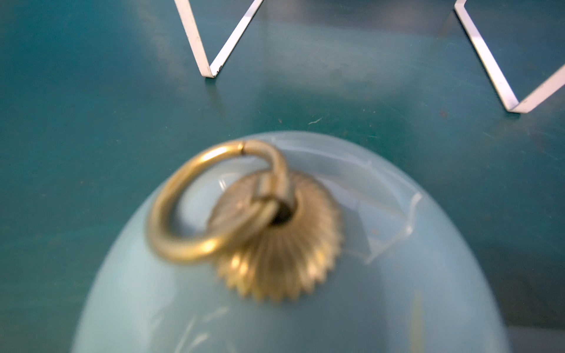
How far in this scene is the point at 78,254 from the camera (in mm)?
126

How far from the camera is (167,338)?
3.20 inches

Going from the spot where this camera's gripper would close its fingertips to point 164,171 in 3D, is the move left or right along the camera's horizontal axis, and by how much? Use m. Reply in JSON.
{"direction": "left", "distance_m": 0.093}

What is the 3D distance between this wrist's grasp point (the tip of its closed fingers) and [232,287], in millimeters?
26

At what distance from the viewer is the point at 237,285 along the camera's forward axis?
0.100 meters

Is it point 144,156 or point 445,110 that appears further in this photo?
point 445,110

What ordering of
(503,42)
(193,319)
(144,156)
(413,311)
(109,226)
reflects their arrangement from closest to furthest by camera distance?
(413,311)
(193,319)
(109,226)
(144,156)
(503,42)

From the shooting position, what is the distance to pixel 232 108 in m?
0.193

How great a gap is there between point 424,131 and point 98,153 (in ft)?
0.922

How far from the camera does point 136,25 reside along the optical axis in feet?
0.938

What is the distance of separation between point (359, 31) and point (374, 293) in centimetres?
29.1

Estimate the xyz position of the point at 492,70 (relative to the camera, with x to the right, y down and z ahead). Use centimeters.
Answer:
(22.4, -9.8, 21.0)

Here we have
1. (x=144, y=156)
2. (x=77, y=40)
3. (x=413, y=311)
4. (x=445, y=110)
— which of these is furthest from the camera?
(x=77, y=40)

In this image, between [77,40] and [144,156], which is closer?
[144,156]

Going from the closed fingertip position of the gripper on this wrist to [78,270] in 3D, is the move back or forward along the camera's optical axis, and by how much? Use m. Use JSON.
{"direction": "forward", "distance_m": 0.026}

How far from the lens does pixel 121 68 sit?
0.231 m

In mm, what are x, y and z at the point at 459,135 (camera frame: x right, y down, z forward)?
(153, -27, 171)

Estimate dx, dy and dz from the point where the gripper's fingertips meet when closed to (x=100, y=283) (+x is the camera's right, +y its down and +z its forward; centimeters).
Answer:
(-10.6, 1.1, 2.0)

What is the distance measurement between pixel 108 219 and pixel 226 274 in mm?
100

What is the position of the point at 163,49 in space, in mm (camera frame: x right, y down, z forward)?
(-151, -142, 252)

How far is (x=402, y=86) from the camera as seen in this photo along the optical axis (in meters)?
0.205

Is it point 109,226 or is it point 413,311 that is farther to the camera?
point 109,226

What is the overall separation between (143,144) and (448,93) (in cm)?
29.2

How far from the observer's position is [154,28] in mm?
282

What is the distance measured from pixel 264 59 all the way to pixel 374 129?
148 mm

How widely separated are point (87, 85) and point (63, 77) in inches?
1.52

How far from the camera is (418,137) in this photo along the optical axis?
0.170 meters
